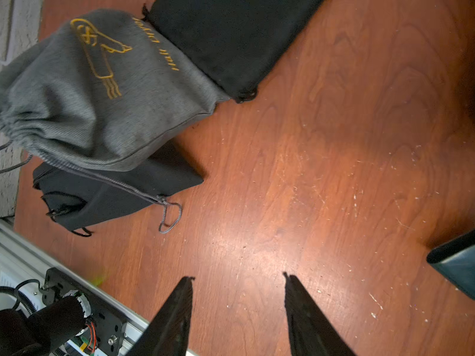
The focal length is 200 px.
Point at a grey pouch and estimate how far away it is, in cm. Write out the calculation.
Pixel: (104, 90)
Opposite edges: (26, 148), (172, 44)
Apparent span = √((172 - 26)² + (148 - 44)²) = 179 px
True span ≈ 19.3 cm
Depth = focal length · true span / apparent span = 200 · 19.3 / 179 = 21.6 cm
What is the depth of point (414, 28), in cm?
20.2
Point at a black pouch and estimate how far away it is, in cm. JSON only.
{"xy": [234, 37], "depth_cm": 25.0}
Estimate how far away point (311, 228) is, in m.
0.238
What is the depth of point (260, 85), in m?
0.252
